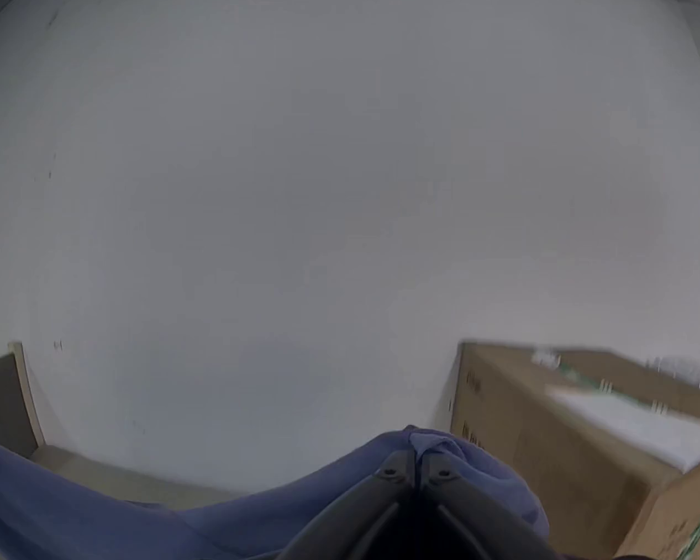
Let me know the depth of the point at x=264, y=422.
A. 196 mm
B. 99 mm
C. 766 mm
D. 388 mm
C.

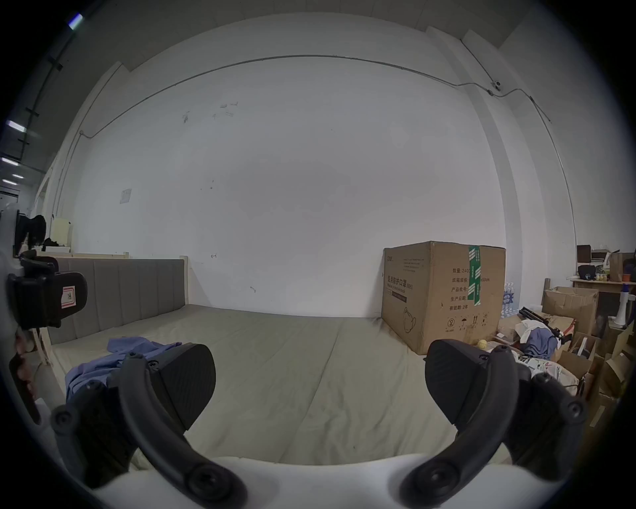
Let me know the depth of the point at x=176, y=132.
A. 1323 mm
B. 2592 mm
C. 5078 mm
A.

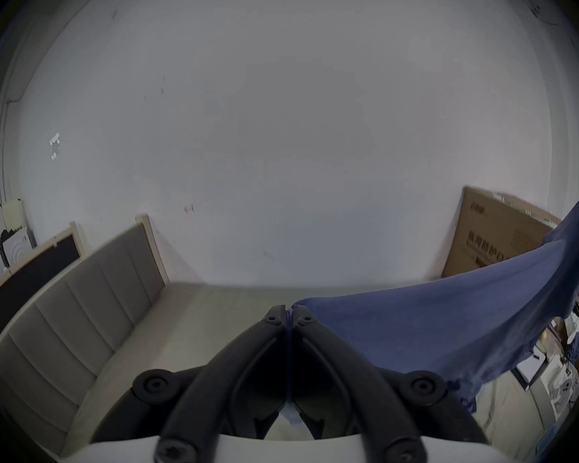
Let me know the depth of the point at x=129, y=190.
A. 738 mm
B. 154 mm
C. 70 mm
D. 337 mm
A.

